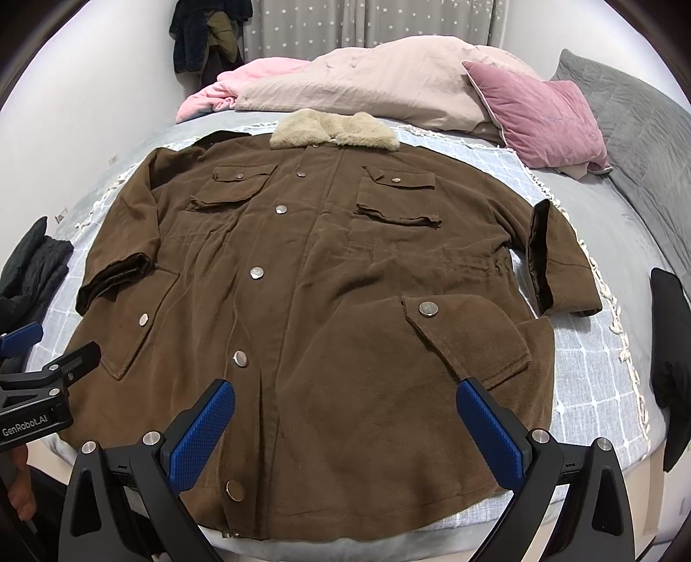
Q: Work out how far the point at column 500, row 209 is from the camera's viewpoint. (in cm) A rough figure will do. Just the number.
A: 35
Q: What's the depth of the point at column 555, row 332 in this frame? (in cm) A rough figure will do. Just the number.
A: 26
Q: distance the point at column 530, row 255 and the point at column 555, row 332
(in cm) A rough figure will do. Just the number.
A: 11
